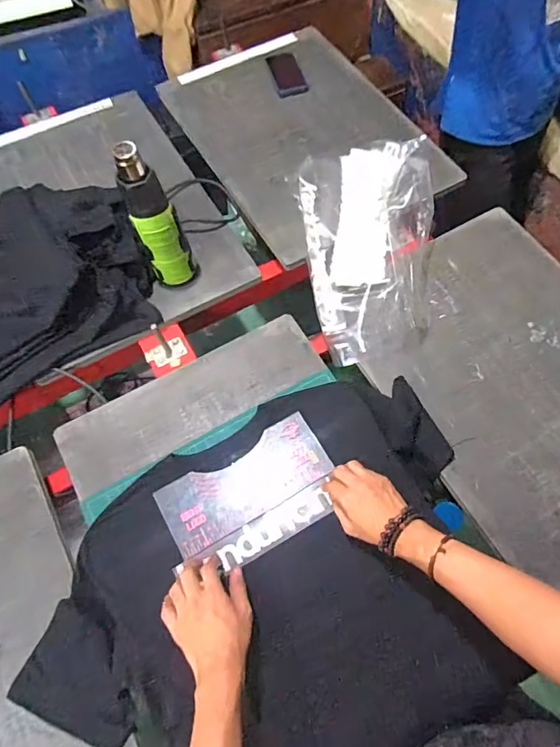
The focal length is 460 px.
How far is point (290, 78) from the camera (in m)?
1.129
